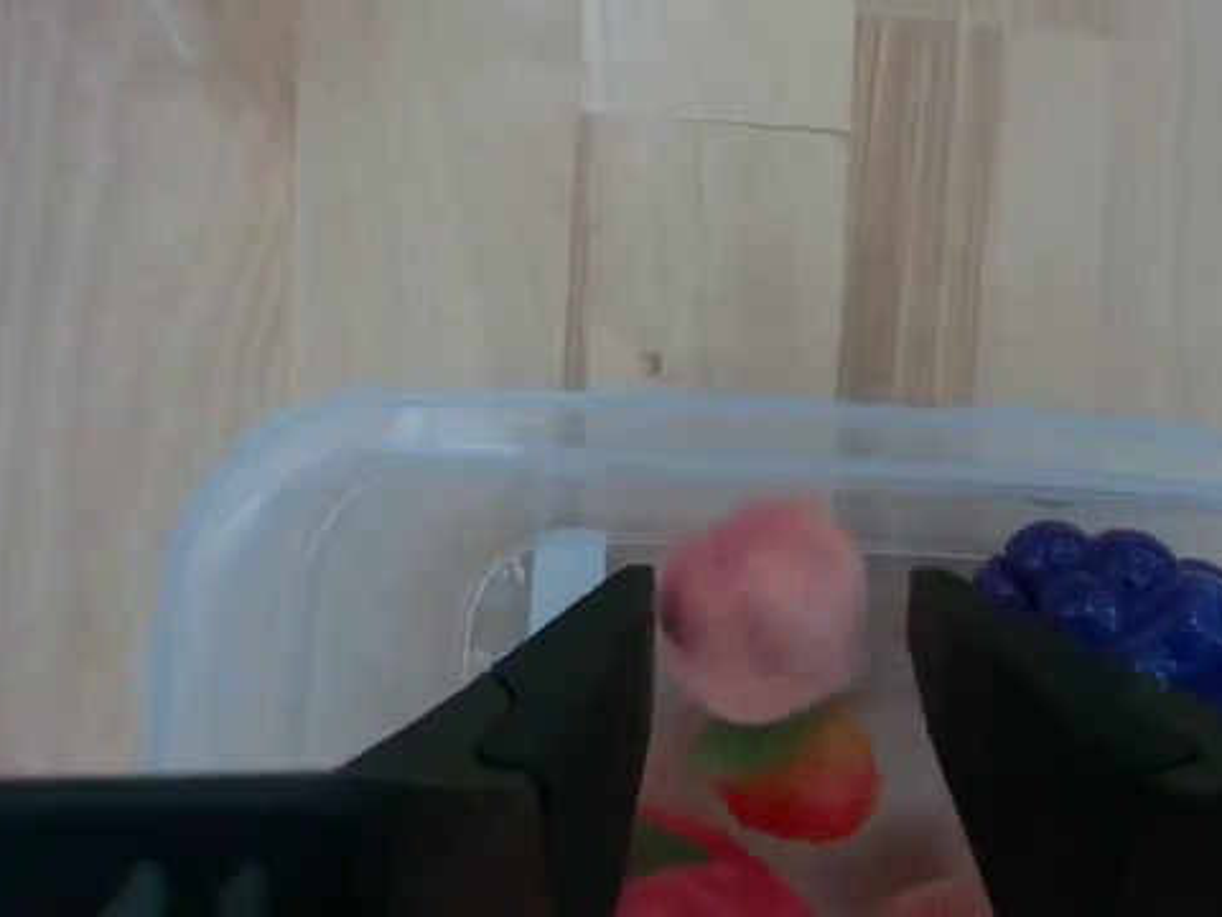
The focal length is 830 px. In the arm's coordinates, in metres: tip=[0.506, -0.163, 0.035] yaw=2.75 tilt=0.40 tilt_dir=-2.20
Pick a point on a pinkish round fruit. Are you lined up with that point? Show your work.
Pinkish round fruit: pixel (762, 607)
Spot straight below the gripper: (787, 607)
Gap right in the image ~ -0.003 m
Gap up in the image ~ 0.000 m
Image right, in the arm's axes = (cos(yaw), sin(yaw)) = (cos(2.75), sin(2.75)) = (-0.924, 0.382)
Image up, in the arm's axes = (-sin(yaw), cos(yaw)) = (-0.382, -0.924)
Move = gap right * image right + gap up * image up = -0.003 * (-0.924, 0.382) + 0.000 * (-0.382, -0.924) = (0.003, -0.001) m
Target = tip + move = (0.506, -0.163) + (0.003, -0.001) = (0.509, -0.164) m
Distance to move = sqrt(0.003**2 + (-0.001)**2) = 0.003 m
Lined up (within 0.02 m)? 0.003 < 0.02, so yes
